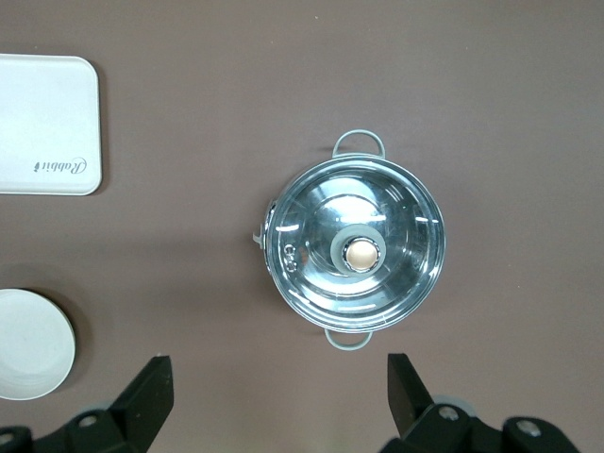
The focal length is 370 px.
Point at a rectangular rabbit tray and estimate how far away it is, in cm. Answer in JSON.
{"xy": [43, 123], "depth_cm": 59.3}
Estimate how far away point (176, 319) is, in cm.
63.8
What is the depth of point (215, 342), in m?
0.644
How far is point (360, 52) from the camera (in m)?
0.587
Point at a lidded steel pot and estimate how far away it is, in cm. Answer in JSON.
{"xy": [356, 251], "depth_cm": 44.1}
